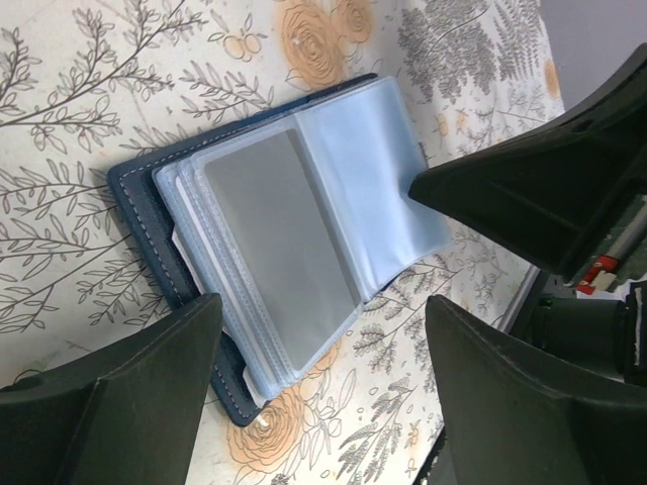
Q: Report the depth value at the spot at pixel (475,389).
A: Close to 9.9 centimeters.
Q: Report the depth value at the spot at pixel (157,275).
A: Close to 14.5 centimeters.
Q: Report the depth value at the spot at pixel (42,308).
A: Close to 12.6 centimeters.
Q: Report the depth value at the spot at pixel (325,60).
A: Close to 21.6 centimeters.
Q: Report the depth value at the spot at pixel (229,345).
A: Close to 15.9 centimeters.
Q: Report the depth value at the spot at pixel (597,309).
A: Close to 33.2 centimeters.
